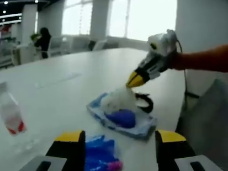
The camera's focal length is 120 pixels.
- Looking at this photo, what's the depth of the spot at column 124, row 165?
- 213 mm.
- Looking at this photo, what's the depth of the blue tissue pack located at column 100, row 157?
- 207 mm.
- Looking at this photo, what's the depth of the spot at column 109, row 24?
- 2809 mm.
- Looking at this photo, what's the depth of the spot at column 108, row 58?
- 1145 mm.
